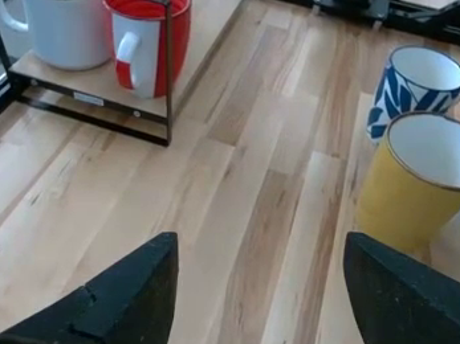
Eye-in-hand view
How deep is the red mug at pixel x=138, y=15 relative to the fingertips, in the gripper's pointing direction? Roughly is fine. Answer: About 33 centimeters
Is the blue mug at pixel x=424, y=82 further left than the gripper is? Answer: Nope
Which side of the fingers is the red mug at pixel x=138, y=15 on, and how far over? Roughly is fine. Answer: Left 9 centimeters
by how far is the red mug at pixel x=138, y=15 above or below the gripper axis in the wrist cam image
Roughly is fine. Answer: Up 6 centimeters
